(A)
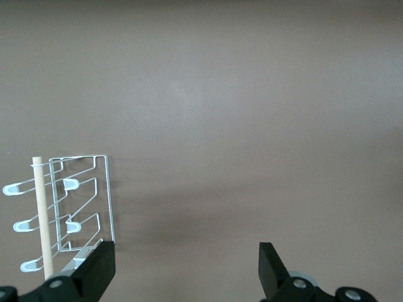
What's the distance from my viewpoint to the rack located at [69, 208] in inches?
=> 23.2
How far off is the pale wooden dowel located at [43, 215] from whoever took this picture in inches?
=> 16.5
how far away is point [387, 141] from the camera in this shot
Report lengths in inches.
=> 24.6
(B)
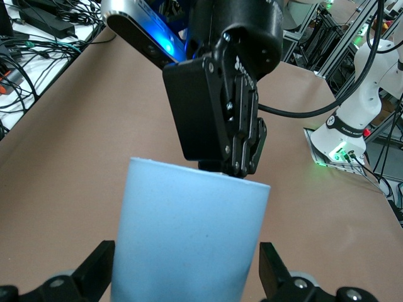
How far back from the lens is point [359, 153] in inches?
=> 36.5
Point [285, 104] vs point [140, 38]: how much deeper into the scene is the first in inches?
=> 37.2
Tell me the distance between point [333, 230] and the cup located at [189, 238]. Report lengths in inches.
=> 28.2
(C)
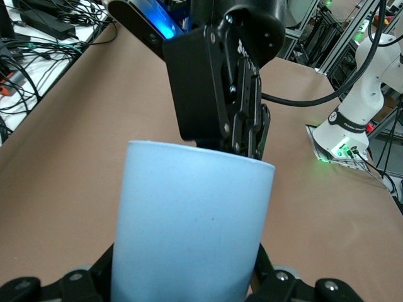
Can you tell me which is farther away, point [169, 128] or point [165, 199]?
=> point [169, 128]
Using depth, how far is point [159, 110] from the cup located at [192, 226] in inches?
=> 29.3
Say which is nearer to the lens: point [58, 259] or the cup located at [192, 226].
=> cup located at [192, 226]
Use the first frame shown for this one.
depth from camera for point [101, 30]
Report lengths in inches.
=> 21.8
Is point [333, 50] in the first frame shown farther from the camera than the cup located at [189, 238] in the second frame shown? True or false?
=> True
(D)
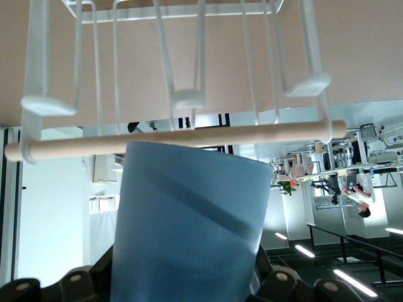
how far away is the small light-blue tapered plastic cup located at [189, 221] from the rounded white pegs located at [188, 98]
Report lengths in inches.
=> 11.5
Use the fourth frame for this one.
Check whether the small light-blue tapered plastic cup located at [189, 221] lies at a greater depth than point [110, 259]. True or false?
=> False
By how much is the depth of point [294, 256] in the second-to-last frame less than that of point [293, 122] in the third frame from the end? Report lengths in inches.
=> 16.7
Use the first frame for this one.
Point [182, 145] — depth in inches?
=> 23.3
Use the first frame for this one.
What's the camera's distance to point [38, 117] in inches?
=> 22.2
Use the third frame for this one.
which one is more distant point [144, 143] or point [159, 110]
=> point [159, 110]
